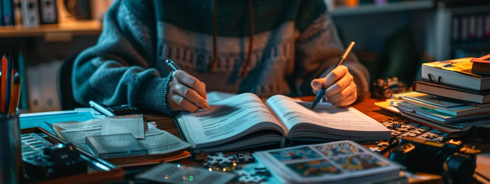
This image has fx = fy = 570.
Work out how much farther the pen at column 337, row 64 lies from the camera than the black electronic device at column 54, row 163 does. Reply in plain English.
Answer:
It's 0.428 meters farther away.
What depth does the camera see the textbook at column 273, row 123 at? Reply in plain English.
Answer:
About 0.958 meters.
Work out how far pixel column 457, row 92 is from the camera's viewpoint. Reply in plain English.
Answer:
It's about 1.049 meters away.
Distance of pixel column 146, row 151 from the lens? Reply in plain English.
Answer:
Roughly 0.876 meters from the viewpoint.
